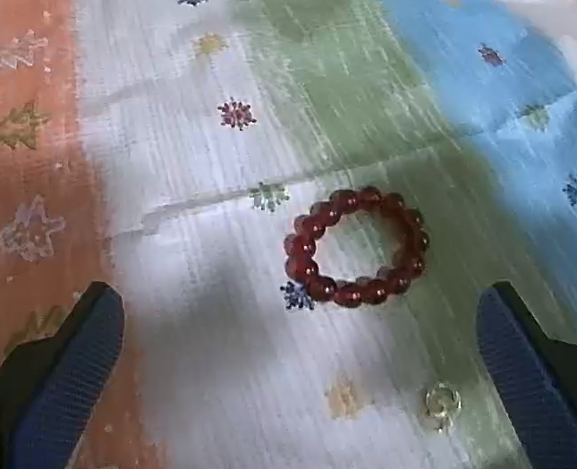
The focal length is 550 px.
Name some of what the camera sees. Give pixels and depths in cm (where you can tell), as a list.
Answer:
- red bead bracelet [355,246]
- small gold ring [440,398]
- striped cloth [557,60]: 36.4 cm

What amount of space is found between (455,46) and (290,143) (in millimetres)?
153

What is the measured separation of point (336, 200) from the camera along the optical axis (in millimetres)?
299

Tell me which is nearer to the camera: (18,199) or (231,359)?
(231,359)

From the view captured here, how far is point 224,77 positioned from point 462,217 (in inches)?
6.65

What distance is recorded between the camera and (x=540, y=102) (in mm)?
344

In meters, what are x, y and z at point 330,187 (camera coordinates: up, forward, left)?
(0.026, 0.306, -0.023)

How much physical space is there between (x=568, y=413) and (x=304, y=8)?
0.354 metres

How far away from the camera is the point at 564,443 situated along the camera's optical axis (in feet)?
0.245

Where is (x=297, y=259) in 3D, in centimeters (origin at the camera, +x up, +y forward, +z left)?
(-1.3, 28.3, -0.5)

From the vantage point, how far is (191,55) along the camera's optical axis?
34.1 centimetres

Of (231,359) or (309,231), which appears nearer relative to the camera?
(231,359)

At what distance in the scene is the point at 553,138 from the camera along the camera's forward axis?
0.334 meters

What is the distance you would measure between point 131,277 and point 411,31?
257 millimetres

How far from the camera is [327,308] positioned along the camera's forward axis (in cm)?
27.4

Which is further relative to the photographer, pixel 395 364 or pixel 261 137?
pixel 261 137

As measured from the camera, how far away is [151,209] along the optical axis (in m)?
0.288

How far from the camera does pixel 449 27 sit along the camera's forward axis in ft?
1.227
